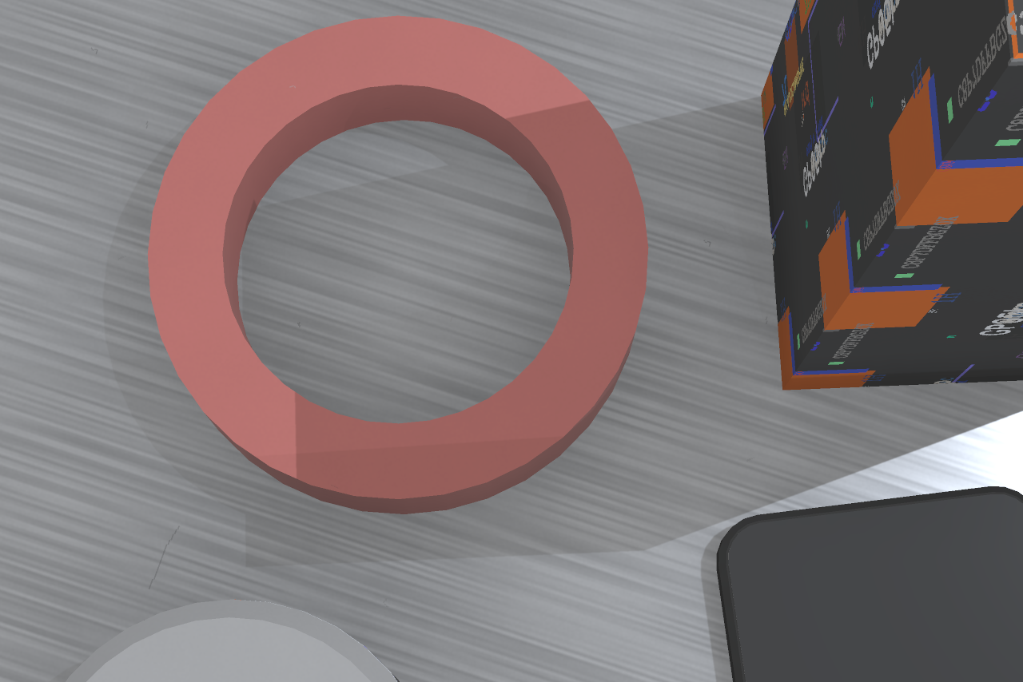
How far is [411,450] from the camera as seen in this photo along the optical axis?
42.1 centimetres

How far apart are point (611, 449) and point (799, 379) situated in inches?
1.76

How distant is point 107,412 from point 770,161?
16.0cm

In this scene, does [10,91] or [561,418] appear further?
[10,91]

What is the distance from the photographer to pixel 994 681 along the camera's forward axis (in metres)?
0.43

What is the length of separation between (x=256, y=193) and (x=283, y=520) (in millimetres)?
74

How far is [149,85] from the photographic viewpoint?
46.4 cm

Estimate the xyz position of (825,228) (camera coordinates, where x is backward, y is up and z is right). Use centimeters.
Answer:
(-38.3, 2.2, 6.0)

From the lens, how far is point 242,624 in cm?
40.2

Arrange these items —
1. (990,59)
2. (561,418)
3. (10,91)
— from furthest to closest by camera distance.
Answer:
(10,91) > (561,418) > (990,59)

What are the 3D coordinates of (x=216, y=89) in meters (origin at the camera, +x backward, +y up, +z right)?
(-0.464, 0.059, -0.069)

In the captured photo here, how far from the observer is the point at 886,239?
0.33 meters

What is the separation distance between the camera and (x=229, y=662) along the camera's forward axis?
401 mm

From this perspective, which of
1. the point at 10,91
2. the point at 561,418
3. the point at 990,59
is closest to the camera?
the point at 990,59

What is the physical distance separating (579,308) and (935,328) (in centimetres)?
7.8

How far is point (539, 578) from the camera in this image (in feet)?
1.44

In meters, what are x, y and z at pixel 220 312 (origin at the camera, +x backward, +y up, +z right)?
(-0.428, 0.006, -0.063)

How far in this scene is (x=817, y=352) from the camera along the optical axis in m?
0.41

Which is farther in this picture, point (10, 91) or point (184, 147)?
point (10, 91)

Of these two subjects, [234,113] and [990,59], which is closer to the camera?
[990,59]

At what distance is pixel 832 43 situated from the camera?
0.37m

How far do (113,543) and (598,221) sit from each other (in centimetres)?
12.9
